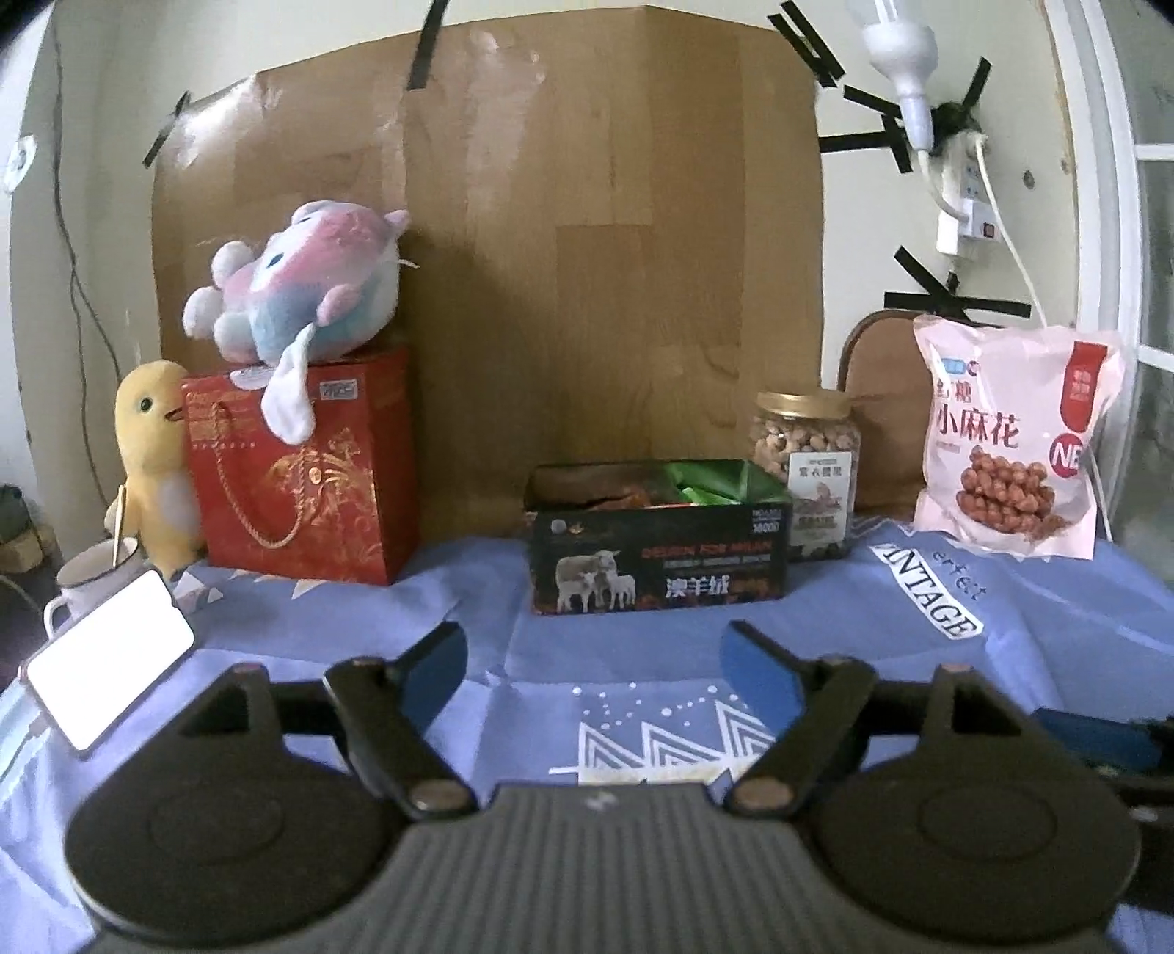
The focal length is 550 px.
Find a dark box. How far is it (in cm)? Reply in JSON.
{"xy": [654, 534], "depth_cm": 38.9}
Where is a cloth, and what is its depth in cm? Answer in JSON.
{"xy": [621, 697], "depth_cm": 31.3}
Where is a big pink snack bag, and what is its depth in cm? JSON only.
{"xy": [1021, 402], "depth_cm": 39.4}
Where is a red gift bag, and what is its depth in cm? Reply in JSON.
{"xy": [328, 508], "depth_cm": 42.0}
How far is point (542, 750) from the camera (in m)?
0.27
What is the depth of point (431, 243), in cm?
45.9
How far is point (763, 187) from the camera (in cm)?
44.0
